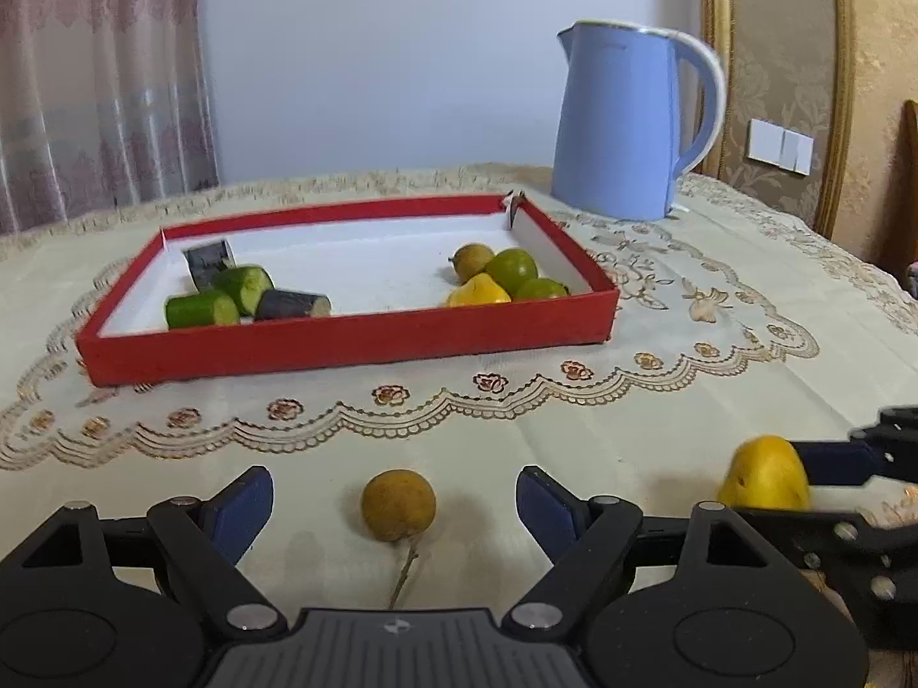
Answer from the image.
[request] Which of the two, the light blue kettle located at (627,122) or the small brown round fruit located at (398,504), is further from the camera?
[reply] light blue kettle
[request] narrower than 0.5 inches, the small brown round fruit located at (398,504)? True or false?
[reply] False.
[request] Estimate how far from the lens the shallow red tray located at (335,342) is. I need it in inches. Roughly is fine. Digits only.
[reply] 10
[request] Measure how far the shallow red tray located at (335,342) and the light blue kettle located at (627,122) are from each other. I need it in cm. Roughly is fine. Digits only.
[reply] 42
